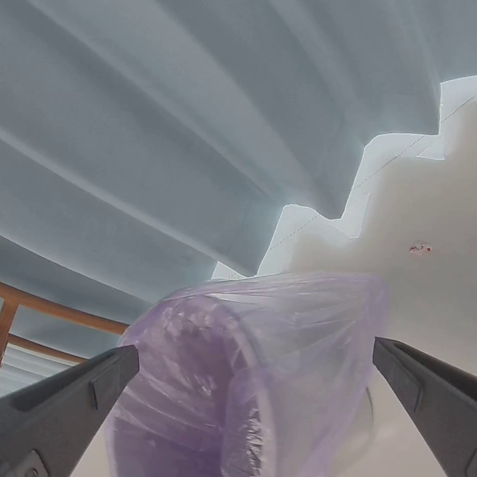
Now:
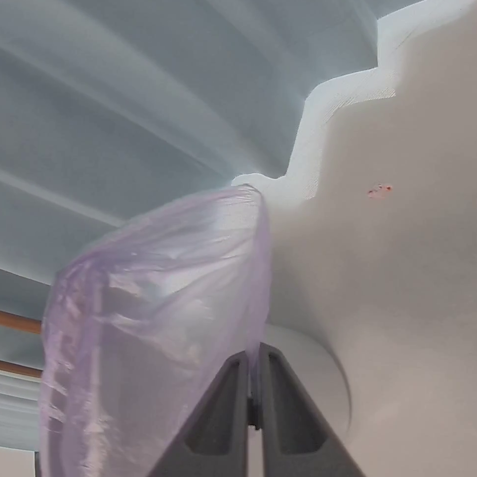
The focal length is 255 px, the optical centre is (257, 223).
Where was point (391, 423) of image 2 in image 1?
[403, 438]
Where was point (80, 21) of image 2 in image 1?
[189, 49]
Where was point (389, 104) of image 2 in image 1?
[439, 170]
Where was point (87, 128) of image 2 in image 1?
[165, 144]
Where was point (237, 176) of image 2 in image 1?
[288, 204]
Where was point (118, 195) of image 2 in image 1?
[186, 211]
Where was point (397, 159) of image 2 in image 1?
[439, 224]
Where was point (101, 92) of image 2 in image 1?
[183, 111]
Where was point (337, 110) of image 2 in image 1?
[390, 161]
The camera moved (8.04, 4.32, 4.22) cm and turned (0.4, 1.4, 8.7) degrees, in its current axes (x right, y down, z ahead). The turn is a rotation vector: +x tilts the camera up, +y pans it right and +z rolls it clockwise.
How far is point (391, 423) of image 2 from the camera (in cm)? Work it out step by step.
Match in image 1: (403, 438)
Lens distortion: too large to triangulate
Estimated depth ≈ 18.2 cm
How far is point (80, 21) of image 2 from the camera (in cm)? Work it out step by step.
Match in image 1: (189, 49)
Lens distortion: too large to triangulate
Estimated depth ≈ 18.7 cm
